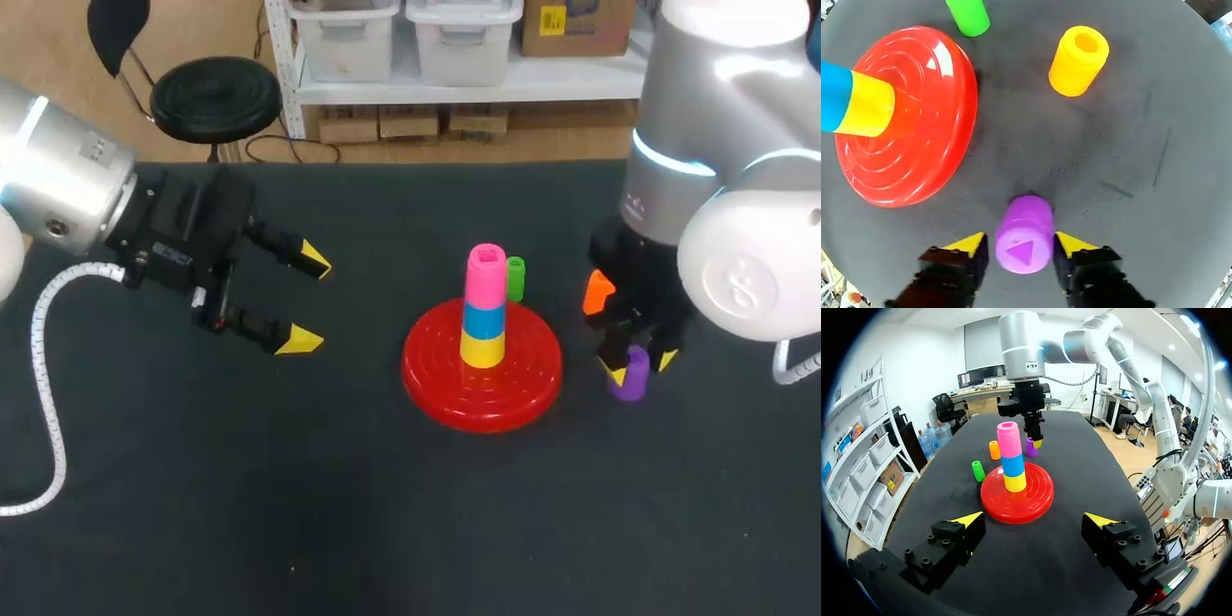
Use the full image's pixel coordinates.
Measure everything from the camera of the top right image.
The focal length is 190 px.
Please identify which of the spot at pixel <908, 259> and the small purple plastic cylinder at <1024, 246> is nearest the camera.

Should be the small purple plastic cylinder at <1024, 246>.

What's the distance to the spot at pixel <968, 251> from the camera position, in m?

Close to 0.079m.

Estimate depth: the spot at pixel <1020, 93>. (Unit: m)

About 0.136m.

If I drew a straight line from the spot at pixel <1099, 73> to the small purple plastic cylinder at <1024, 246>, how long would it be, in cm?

The distance is about 13.8cm.

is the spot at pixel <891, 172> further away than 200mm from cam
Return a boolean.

False

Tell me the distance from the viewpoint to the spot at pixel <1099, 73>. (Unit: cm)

Its depth is about 13.4cm.

